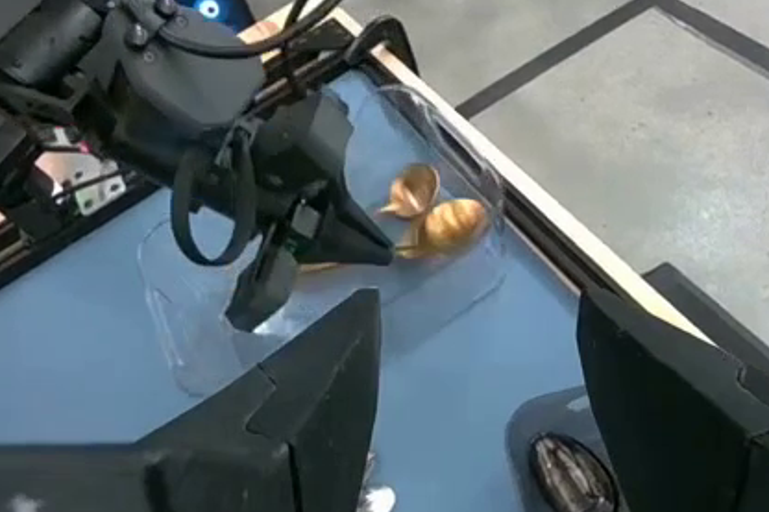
[request] Starting from the middle of the photo, should the arm slide right or left to touch the dark spoon at pixel (577, 487)?
[reply] right
[request] If every pixel's x is replaced by image width minus x, does the gold spoon at pixel (416, 183) then sit to the right or left of the dark spoon at pixel (577, 487)?
[reply] right
